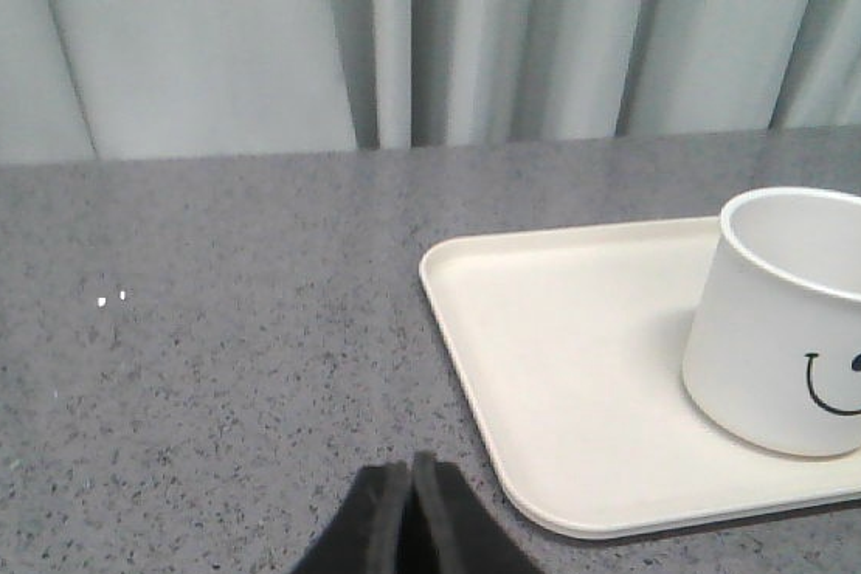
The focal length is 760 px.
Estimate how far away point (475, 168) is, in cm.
56.5
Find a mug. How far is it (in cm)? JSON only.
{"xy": [795, 348], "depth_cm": 29.5}
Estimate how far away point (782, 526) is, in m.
0.307
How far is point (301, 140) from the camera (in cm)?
57.0
